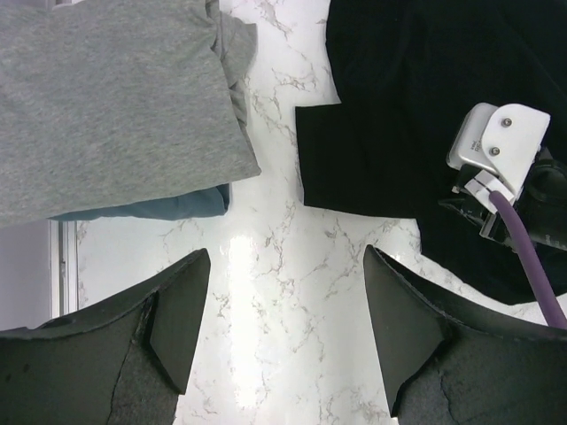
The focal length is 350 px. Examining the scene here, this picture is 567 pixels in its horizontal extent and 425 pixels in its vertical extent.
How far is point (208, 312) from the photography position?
1.286ft

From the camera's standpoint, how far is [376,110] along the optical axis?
1.254 feet

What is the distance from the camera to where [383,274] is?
0.12 metres

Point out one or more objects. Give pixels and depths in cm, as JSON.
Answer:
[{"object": "folded grey t-shirt", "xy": [105, 98], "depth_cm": 28.5}]

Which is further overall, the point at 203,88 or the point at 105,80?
the point at 203,88

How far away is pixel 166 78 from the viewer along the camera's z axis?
0.31m

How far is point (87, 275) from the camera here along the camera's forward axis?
390mm

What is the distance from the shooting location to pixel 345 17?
396 millimetres

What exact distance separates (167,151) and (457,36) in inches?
12.37

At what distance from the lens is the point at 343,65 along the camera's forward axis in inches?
15.27

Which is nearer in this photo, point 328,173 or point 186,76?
point 186,76

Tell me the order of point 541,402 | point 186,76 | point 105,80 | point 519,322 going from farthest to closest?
point 186,76, point 105,80, point 519,322, point 541,402

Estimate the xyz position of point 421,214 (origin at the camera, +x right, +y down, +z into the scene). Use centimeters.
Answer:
(15.1, 0.1, 39.3)

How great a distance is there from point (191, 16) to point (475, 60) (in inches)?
11.42

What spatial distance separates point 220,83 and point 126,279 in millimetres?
238

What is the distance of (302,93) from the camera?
15.80 inches

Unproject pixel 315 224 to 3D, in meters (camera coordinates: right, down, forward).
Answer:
(0.031, 0.012, 0.398)

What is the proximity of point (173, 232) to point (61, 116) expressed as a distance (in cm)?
16.0
